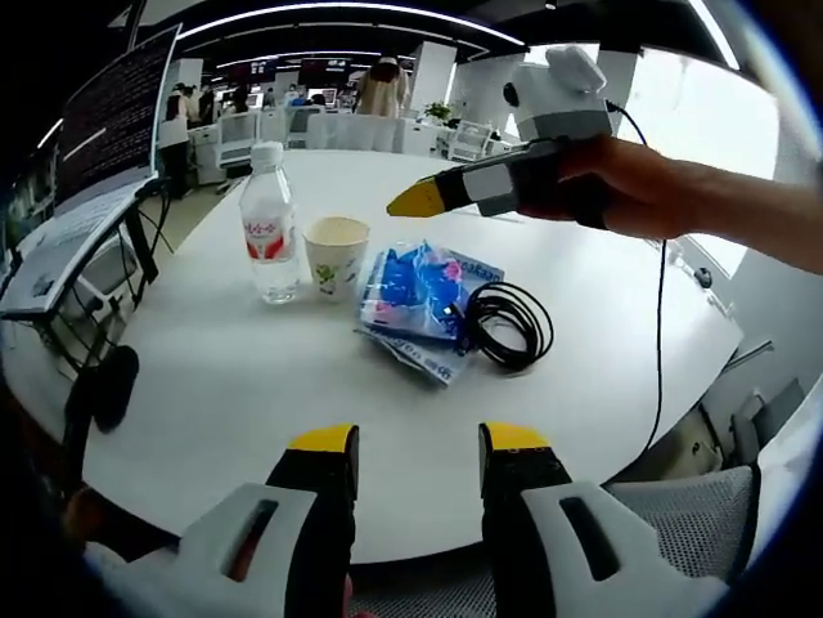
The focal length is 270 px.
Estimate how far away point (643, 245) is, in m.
0.92
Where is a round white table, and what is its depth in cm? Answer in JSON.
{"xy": [232, 386], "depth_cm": 19.8}
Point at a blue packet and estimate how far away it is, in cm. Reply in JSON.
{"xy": [417, 294], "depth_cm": 27.3}
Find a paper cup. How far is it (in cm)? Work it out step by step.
Position in the image: (337, 252)
Edge pixels: (306, 250), (361, 262)
Size in the image = √((361 − 306)² + (262 − 250)²) = 56 px
True size ≈ 5.8 cm
Distance from the camera = focal length × true size / size in the image = 270 × 5.8 / 56 = 28.0 cm
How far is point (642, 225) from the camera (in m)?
0.14
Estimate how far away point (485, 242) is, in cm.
49.2
